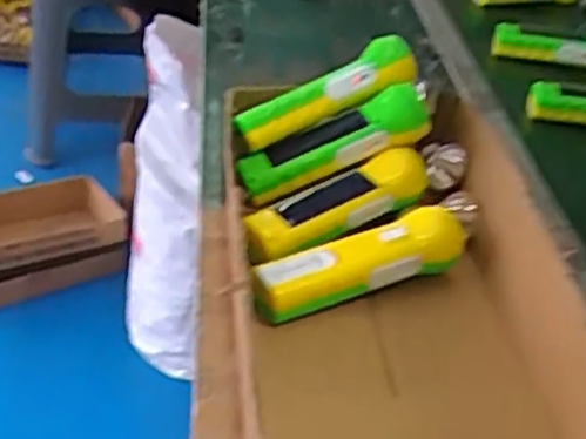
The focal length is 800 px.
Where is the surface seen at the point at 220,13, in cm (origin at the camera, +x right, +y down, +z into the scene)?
(-9.3, -26.5, 102.3)

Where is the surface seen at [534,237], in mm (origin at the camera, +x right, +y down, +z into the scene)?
(184, 14, 604)

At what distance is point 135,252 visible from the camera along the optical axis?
54.67 inches

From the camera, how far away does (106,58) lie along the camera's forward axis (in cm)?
200.8

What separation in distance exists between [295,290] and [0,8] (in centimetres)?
193.2

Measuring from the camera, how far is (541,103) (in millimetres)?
882

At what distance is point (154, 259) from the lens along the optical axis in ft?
4.407

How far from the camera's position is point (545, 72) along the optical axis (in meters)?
1.034

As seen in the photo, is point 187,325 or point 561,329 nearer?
point 561,329

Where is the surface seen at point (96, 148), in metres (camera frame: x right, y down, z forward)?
(-0.408, -0.148, 1.657)

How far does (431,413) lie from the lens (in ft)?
1.691

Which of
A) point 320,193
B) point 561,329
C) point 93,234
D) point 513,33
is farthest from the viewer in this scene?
point 93,234

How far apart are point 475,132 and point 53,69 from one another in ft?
4.377

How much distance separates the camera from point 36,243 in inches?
63.06

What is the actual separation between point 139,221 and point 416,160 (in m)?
0.786

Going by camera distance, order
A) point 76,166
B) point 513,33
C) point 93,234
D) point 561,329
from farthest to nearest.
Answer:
point 76,166, point 93,234, point 513,33, point 561,329

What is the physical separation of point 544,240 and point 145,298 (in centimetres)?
91.7

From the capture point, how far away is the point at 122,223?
152.8 centimetres

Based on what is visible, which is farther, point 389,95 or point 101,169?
point 101,169

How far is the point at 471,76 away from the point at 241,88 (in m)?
0.387

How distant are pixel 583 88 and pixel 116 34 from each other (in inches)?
56.96

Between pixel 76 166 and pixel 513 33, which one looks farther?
pixel 76 166

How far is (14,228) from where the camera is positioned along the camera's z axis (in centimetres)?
165.0
